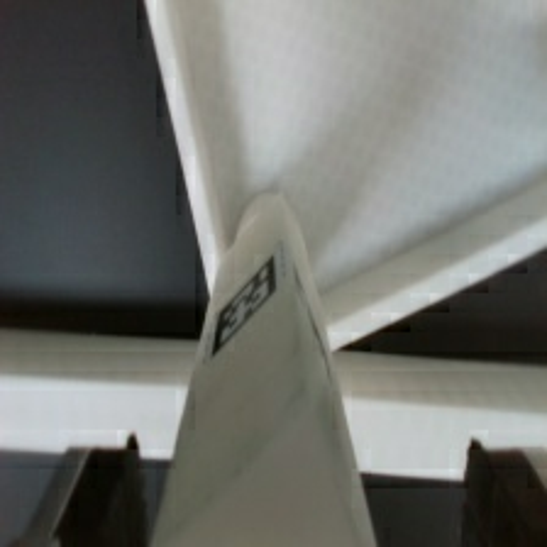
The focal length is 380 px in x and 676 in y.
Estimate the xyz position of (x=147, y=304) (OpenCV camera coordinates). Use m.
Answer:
(-0.064, 0.010, 0.190)

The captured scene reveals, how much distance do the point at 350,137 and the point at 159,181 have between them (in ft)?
0.29

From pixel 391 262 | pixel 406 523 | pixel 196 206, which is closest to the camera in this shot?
pixel 196 206

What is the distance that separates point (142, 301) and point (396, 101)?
0.13 meters

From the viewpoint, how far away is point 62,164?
0.18 m

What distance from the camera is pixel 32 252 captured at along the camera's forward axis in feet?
0.61

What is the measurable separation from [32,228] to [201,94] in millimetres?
89

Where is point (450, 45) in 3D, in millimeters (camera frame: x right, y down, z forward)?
(78, -56, 173)

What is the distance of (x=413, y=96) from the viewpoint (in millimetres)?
177

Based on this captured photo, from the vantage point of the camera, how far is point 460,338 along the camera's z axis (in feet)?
0.65

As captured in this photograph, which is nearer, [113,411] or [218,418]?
[218,418]

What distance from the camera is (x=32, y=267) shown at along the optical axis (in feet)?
0.61

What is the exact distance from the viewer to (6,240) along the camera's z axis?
0.604 ft

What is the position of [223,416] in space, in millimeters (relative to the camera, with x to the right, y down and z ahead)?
(-10, 16, 75)

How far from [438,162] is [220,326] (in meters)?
0.12

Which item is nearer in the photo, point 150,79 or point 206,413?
point 206,413

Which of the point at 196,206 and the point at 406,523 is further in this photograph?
the point at 406,523

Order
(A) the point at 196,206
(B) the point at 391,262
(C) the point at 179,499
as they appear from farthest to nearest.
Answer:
(B) the point at 391,262 → (A) the point at 196,206 → (C) the point at 179,499

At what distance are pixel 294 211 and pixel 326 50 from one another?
0.04 m

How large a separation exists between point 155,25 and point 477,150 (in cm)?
14.8

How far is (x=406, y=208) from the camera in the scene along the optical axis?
18.4 cm

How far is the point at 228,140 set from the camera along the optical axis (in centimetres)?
17.8

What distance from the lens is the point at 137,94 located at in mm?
175
